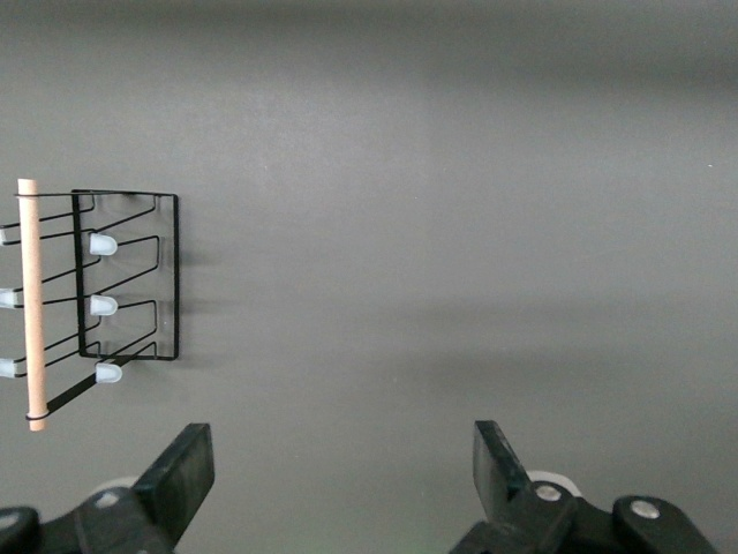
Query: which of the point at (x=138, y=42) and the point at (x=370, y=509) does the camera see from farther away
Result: the point at (x=370, y=509)
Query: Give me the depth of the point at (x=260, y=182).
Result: 22.7 inches
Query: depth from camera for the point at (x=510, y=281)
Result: 23.7 inches
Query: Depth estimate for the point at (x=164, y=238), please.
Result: 23.2 inches
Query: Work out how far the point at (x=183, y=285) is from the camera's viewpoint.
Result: 23.6 inches
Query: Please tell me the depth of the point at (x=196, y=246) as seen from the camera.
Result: 23.2 inches
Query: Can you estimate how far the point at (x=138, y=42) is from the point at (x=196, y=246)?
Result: 10.2 inches
